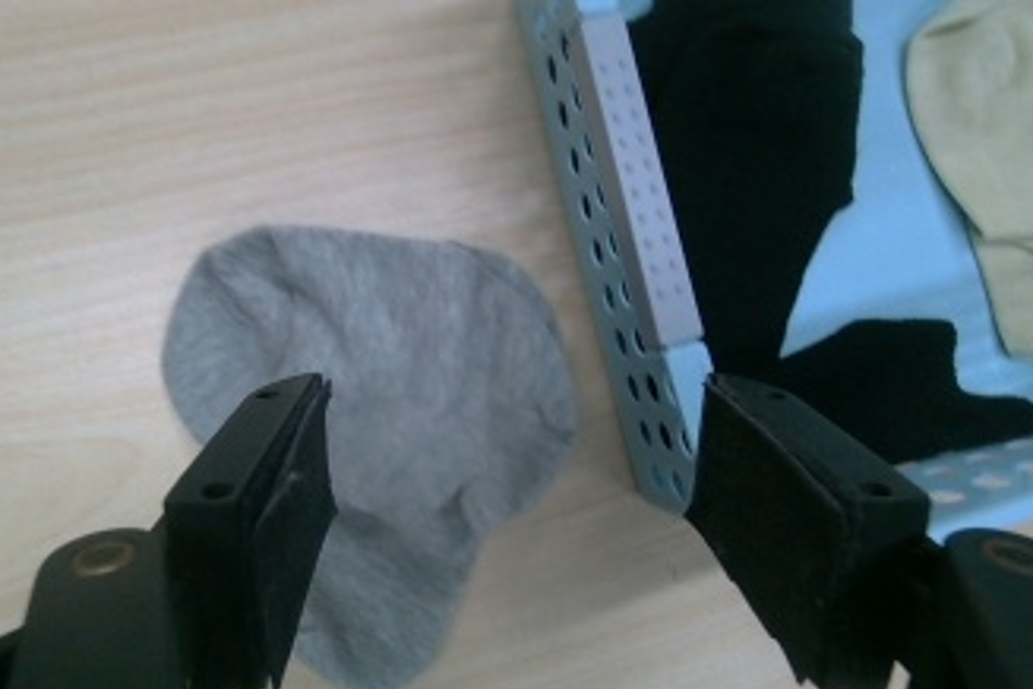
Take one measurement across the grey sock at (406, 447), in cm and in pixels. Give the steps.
Actual size ≈ 12.7 cm
Opposite edges: (299, 229), (468, 572)
Size in the image = √((468 − 299)² + (572 − 229)²) = 382 px
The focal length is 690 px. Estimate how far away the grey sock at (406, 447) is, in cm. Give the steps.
Depth = focal length × actual size ÷ size in the image = 690 × 12.7 ÷ 382 = 22.9 cm
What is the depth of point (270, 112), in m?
0.225
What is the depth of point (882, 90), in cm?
25.9
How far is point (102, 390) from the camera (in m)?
0.215
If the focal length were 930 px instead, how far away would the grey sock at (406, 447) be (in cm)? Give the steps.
Depth = focal length × actual size ÷ size in the image = 930 × 12.7 ÷ 382 = 30.9 cm
